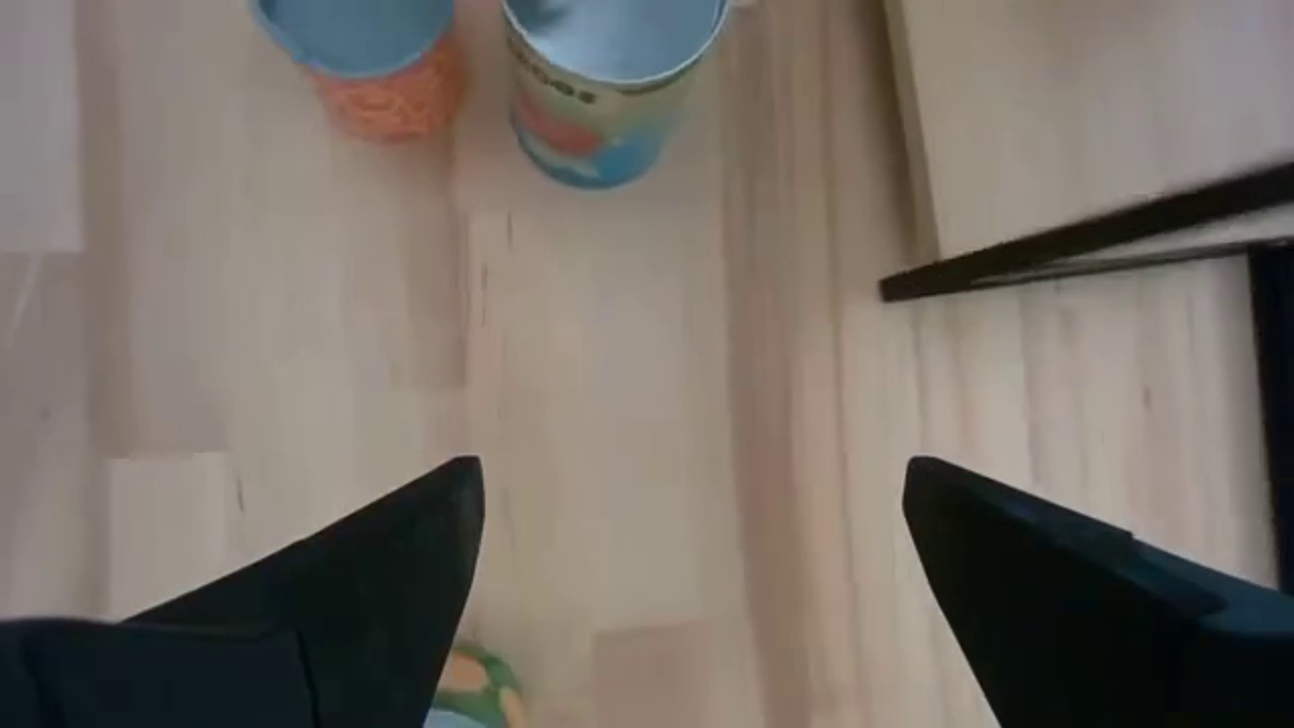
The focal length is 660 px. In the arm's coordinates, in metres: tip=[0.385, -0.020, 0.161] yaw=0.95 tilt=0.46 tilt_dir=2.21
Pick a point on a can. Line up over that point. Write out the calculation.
Can: pixel (609, 53)
Going straight down, the gripper lands at: (608, 444)
Gap right in the image ≈ -0.009 m
Gap up in the image ≈ 0.114 m
Image right, in the arm's axes = (cos(yaw), sin(yaw)) = (cos(0.95), sin(0.95)) = (0.582, 0.813)
Image up, in the arm's axes = (-sin(yaw), cos(yaw)) = (-0.813, 0.582)
Move = gap right · image right + gap up · image up = -0.009 · (0.582, 0.813) + 0.114 · (-0.813, 0.582) = (-0.098, 0.059) m
New position = tip + move = (0.385, -0.020) + (-0.098, 0.059) = (0.287, 0.039) m
Distance to move = √((-0.098)² + 0.059²) = 0.114 m
Lined up before the move (within 0.02 m)? 0.114 ≥ 0.02, so no
